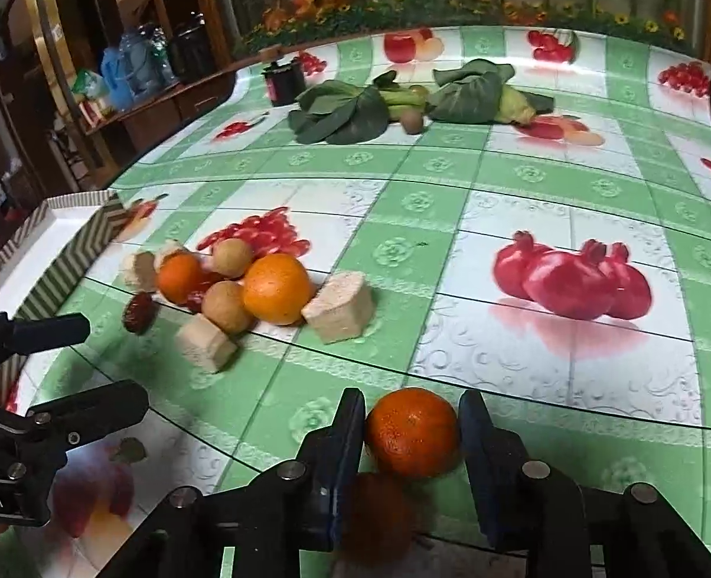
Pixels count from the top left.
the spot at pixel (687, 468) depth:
8 centimetres
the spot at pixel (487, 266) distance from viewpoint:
18 centimetres
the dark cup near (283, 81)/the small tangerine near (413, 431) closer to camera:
The small tangerine
